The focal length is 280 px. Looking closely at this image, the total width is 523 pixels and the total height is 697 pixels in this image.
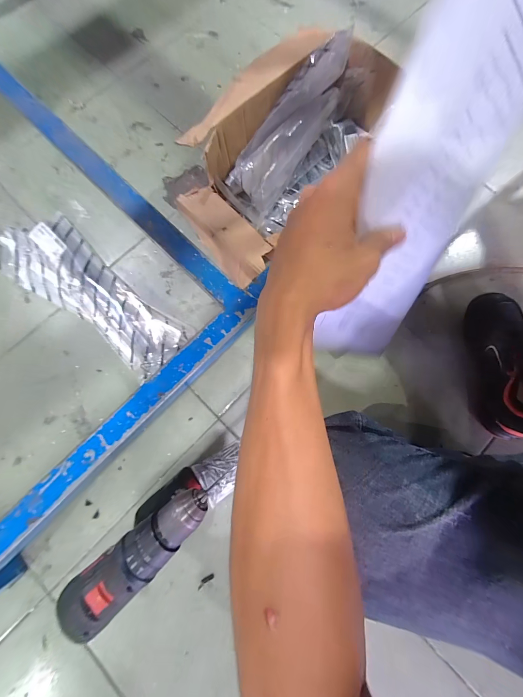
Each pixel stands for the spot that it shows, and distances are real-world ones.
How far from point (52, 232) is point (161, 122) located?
0.373m

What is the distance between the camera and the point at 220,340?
38.6 cm

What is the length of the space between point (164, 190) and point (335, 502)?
0.700 meters

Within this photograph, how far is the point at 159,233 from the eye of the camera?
0.405m

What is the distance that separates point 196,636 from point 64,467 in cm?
36.6

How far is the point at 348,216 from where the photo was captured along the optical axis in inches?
6.95

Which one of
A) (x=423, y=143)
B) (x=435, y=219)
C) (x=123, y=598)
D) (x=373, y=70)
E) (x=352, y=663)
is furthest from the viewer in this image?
(x=373, y=70)

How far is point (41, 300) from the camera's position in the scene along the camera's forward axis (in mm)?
574

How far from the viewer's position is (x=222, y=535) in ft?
1.719

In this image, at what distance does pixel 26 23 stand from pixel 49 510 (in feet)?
3.760

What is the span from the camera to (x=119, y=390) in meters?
0.552

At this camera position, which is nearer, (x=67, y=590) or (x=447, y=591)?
(x=447, y=591)

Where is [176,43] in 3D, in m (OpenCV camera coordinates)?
(-0.221, -0.803, 0.665)

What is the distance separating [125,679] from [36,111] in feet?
3.041

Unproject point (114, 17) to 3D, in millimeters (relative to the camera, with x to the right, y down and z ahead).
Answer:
(-388, -875, 665)

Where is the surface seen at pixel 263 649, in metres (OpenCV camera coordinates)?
(0.001, 0.139, 0.141)

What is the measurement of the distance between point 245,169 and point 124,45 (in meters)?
0.589

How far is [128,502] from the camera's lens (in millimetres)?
528

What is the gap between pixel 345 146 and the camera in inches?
22.46

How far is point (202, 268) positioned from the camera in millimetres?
399

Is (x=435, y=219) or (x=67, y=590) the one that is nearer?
(x=435, y=219)

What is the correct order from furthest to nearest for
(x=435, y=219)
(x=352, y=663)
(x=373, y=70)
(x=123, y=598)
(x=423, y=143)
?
1. (x=373, y=70)
2. (x=123, y=598)
3. (x=435, y=219)
4. (x=423, y=143)
5. (x=352, y=663)

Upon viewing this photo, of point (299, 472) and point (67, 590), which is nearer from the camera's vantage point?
point (299, 472)
